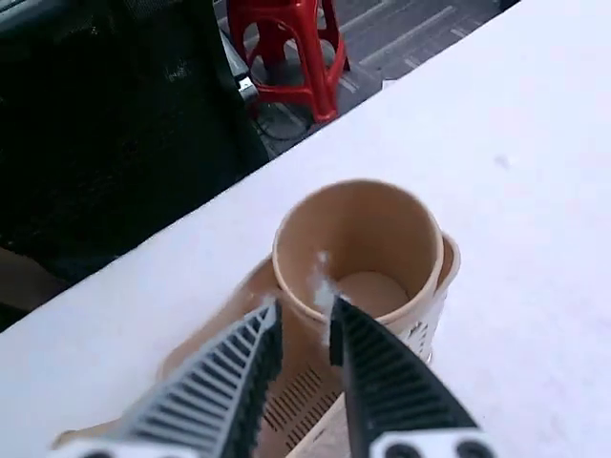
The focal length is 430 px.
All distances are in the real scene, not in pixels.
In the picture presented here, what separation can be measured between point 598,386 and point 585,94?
0.944 ft

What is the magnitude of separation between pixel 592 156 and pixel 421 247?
0.272 m

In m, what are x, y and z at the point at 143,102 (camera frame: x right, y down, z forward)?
(-0.231, -0.182, 0.613)

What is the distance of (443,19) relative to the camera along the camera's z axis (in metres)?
1.672

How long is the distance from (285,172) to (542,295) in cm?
26.6

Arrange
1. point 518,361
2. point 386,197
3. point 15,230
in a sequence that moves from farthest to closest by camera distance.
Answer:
1. point 15,230
2. point 518,361
3. point 386,197

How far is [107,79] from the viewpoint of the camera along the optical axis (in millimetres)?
560

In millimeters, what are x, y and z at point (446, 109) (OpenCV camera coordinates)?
(149, -129, 460)

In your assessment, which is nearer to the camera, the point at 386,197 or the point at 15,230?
the point at 386,197

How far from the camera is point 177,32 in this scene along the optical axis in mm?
567

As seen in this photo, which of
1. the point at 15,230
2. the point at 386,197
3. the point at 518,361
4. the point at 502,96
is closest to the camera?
the point at 386,197

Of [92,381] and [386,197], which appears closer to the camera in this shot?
[386,197]

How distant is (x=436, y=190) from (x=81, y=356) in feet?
1.204

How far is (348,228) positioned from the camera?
0.258m

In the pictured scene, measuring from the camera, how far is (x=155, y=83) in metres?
0.603

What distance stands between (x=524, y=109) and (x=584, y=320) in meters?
0.222

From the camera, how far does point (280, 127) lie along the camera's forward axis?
1.551 metres

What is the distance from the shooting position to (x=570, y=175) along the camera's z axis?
0.391 metres

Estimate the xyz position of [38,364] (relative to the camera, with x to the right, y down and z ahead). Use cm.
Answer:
(-25.2, 12.5, 40.6)

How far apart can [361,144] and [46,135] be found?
0.415 m

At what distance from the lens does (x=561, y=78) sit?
1.474 feet

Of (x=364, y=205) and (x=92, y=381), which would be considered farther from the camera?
(x=92, y=381)

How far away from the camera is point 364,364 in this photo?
0.337ft
